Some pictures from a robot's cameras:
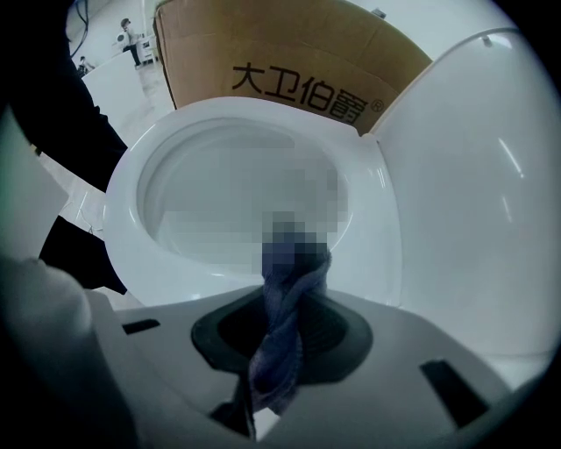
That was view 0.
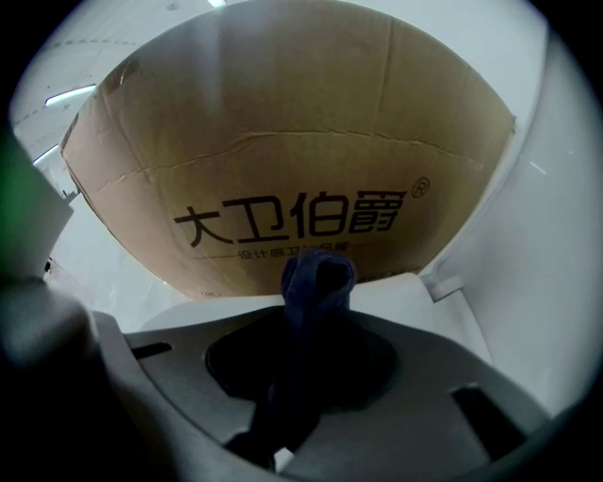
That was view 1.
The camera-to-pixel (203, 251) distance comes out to 22.5 cm.
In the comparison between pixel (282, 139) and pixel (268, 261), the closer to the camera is pixel (282, 139).
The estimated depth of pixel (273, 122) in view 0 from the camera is 20.8 cm.
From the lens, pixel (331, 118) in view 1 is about 11.1 cm away.
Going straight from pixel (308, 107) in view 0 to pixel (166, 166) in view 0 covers 36.6 cm.
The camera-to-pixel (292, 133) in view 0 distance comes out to 21.7 cm.
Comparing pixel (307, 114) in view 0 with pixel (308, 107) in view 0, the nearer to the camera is pixel (307, 114) in view 0.
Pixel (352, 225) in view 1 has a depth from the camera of 21.8 cm.
